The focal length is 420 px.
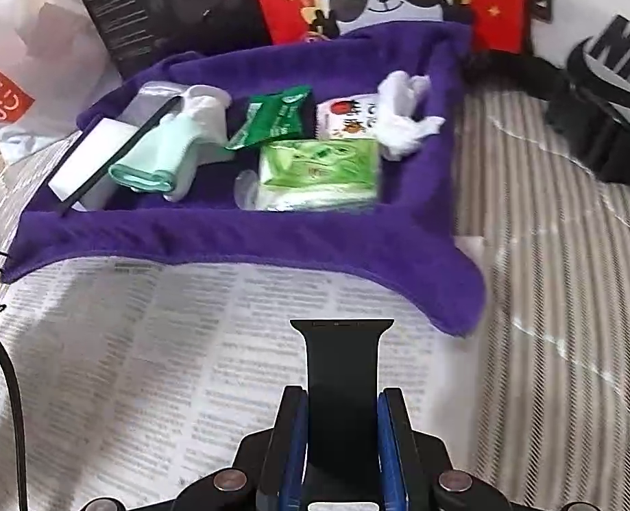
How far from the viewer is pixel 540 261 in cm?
20.2

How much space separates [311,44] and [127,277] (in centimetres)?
24.2

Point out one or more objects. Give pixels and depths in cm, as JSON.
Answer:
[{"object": "purple tray", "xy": [267, 246], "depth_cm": 23.0}, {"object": "black watch strap", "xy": [340, 396], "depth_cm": 12.0}, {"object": "green tissue pack", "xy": [320, 169], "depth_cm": 23.8}, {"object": "newspaper", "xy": [170, 362], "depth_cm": 21.9}, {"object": "white sock", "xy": [406, 113], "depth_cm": 26.8}]

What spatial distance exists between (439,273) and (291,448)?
114 millimetres

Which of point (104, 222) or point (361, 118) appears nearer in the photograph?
point (104, 222)

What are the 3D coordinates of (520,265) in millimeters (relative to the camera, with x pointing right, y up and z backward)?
(108, -4, -203)

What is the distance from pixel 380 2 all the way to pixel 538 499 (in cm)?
34.8

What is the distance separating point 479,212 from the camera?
23.1 centimetres

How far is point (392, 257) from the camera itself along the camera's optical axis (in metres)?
0.194

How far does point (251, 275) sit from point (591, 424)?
19.4cm

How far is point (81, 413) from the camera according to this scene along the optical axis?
0.698ft

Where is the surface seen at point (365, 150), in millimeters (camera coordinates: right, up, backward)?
(29, 62, -241)

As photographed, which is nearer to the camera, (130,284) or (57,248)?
(130,284)

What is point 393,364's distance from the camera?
0.611 ft

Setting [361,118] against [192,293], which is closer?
[192,293]

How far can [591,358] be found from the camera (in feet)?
0.537

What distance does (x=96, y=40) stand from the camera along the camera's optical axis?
41.2 cm

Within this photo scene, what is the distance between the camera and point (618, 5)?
179 millimetres
